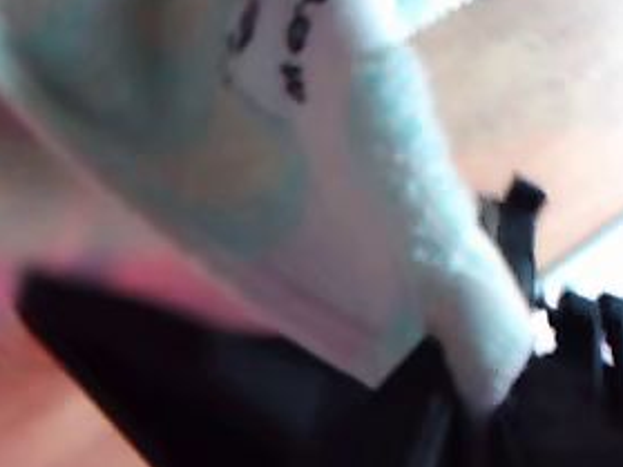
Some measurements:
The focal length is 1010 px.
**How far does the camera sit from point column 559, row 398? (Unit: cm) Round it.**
11 cm.

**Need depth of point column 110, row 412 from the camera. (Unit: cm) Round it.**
20 cm.

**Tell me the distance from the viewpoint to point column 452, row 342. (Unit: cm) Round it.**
12 cm.

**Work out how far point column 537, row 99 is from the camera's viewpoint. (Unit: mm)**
440 mm.

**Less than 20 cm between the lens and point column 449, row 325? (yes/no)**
Yes.

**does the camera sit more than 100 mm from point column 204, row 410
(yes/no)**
Yes.

